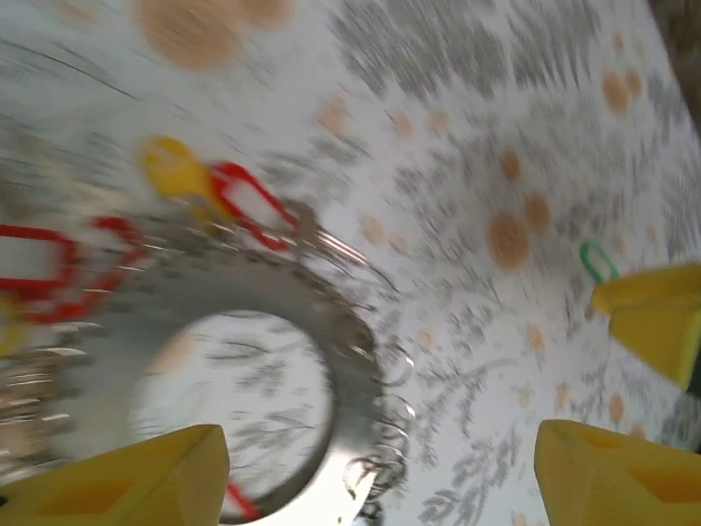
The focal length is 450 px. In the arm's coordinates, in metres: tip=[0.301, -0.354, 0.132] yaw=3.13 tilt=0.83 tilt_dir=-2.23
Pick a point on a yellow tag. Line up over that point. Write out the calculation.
Yellow tag: at (178, 175)
Where the gripper would land: (229, 400)
Gap right in the picture ≈ -0.027 m
Gap up in the picture ≈ 0.096 m
Picture right, in the arm's axes = (cos(yaw), sin(yaw)) = (cos(3.13), sin(3.13)) = (-1.000, 0.012)
Picture up, in the arm's axes = (-sin(yaw), cos(yaw)) = (-0.012, -1.000)
Move = gap right × picture right + gap up × picture up = -0.027 × (-1.000, 0.012) + 0.096 × (-0.012, -1.000) = (0.026, -0.096) m
New position = tip + move = (0.301, -0.354) + (0.026, -0.096) = (0.327, -0.450) m
Length of the move = √(0.026² + (-0.096)²) = 0.099 m
Lined up before the move (within 0.02 m)? 0.099 ≥ 0.02, so no
